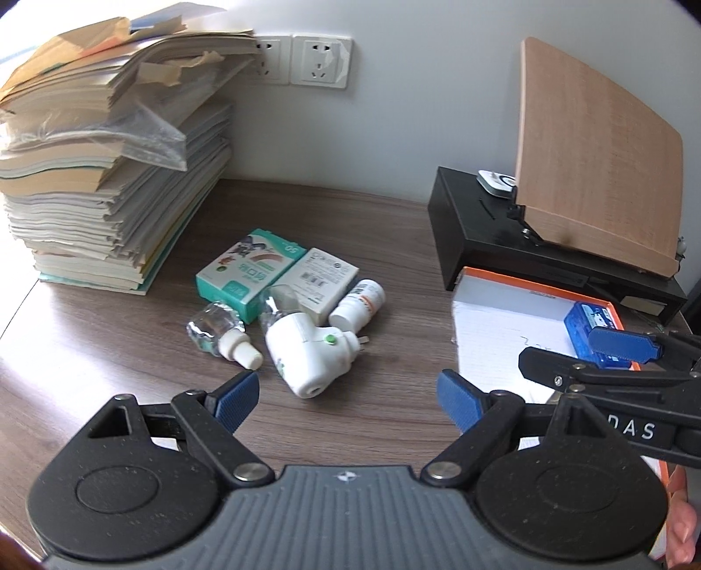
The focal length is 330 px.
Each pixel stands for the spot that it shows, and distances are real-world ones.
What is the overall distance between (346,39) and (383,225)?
0.285 meters

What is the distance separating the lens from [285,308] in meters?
0.266

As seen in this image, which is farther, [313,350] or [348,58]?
[348,58]

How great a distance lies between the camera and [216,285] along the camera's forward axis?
0.982 feet

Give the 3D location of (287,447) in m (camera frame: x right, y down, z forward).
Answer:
(-0.048, 0.116, 0.236)

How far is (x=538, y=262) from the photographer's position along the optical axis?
336mm

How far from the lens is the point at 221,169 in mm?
491

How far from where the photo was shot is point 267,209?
1.497ft

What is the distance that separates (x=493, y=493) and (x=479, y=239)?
319mm

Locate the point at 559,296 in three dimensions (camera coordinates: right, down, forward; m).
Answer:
(0.258, -0.004, 0.341)

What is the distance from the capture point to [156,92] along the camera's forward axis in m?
0.194

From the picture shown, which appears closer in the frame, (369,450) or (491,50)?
(369,450)

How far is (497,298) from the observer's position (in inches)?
13.97

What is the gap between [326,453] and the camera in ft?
0.778

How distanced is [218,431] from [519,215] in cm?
36.7

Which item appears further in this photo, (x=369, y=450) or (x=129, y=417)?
(x=369, y=450)

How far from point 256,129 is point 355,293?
34.2cm

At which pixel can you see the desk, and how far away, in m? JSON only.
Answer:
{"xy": [132, 360], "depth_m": 0.263}
